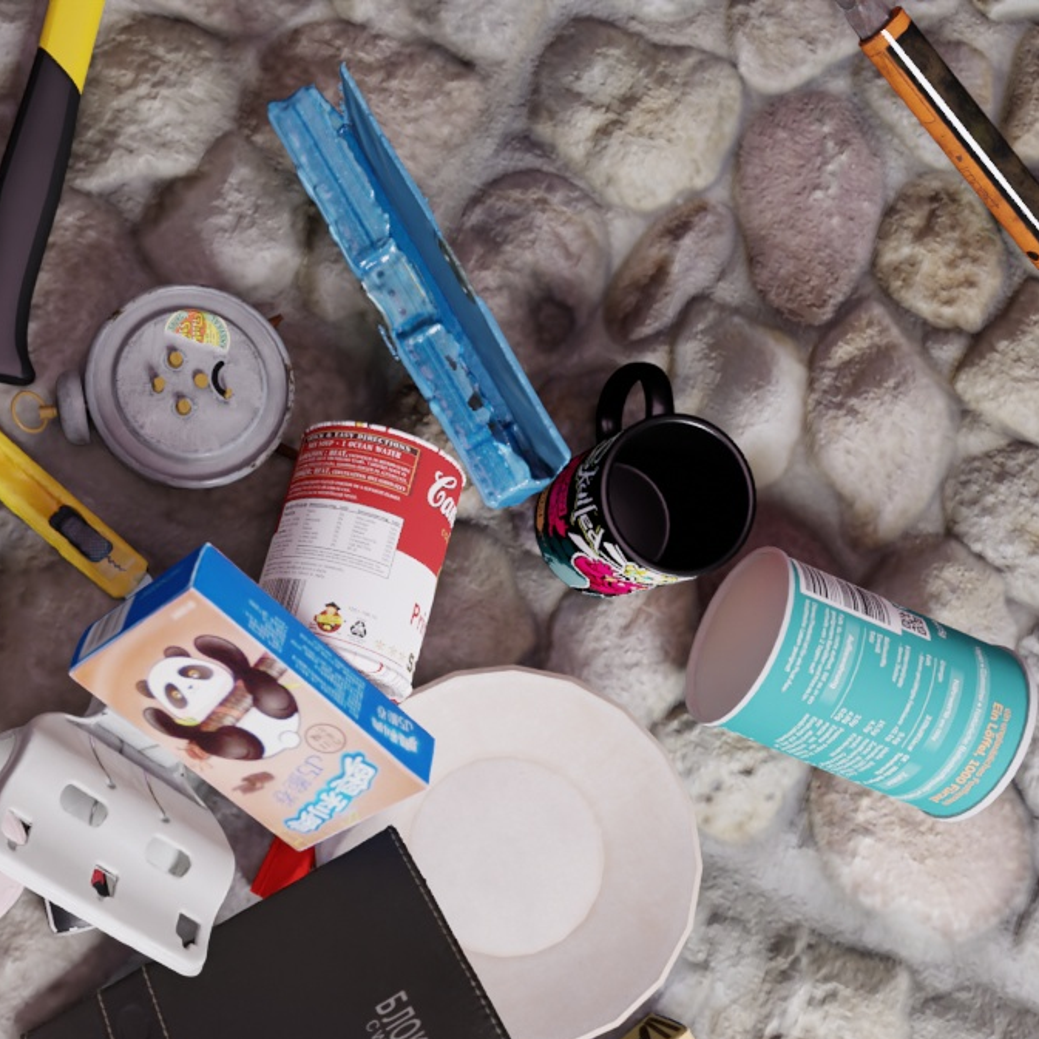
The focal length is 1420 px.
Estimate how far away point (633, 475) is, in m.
0.697
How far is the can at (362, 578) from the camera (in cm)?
70.1
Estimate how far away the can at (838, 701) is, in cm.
74.7
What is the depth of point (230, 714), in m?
0.631
